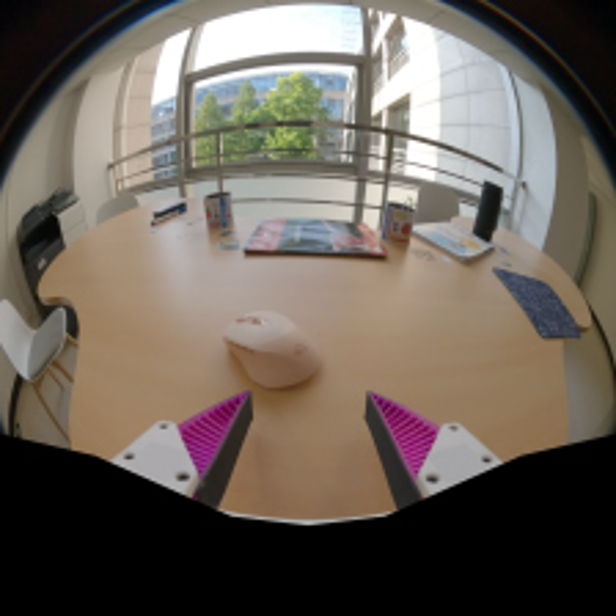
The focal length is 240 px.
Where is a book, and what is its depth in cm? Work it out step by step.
Position in the image: (273, 235)
Edge pixels: (252, 234), (378, 239)
Span in the image = sqrt((378 - 252)^2 + (239 - 234)^2) = 126 px
Actual span: about 27.9 cm
Distance from the camera = focal length * actual span / span in the image = 240 * 27.9 / 126 = 53.1 cm
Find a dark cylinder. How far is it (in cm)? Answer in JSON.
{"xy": [488, 210], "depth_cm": 58.1}
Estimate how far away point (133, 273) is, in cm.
39.4
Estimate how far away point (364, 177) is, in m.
1.611
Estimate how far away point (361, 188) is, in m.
1.667
